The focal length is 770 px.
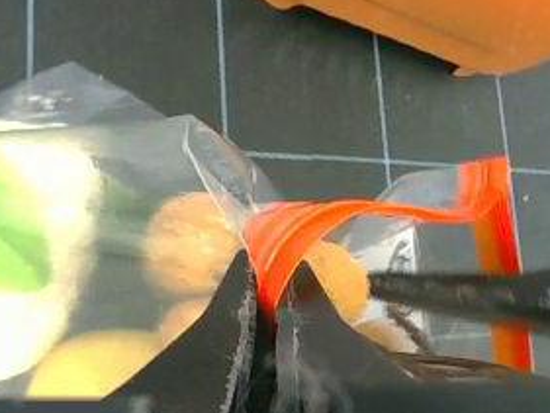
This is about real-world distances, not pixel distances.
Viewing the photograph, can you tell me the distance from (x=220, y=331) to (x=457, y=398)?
0.071 metres

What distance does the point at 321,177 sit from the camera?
44.6cm

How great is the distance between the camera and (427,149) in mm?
489

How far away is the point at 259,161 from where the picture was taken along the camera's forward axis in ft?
1.399

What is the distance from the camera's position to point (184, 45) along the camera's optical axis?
0.417m

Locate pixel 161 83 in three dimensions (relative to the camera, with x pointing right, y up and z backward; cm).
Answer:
(-6.0, 6.5, -40.6)

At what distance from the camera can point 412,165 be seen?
0.480 meters

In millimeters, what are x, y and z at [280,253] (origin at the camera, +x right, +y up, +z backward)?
(1, -8, -127)

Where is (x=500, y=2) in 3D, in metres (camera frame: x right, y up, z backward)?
(0.113, 0.103, -0.381)

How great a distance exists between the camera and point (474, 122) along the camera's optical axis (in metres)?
0.513

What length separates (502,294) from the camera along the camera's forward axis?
0.572ft

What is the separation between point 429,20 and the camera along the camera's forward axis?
16.38 inches

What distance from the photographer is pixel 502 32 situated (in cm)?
41.4
